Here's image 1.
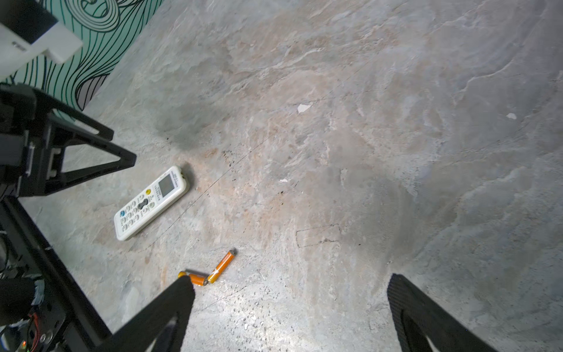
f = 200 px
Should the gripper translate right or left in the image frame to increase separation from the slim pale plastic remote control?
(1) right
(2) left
1

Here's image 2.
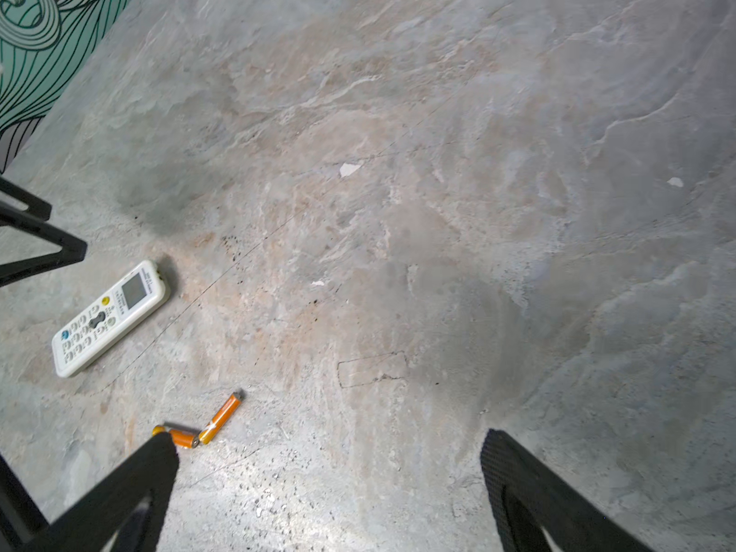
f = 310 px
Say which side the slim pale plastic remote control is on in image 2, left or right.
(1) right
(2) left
2

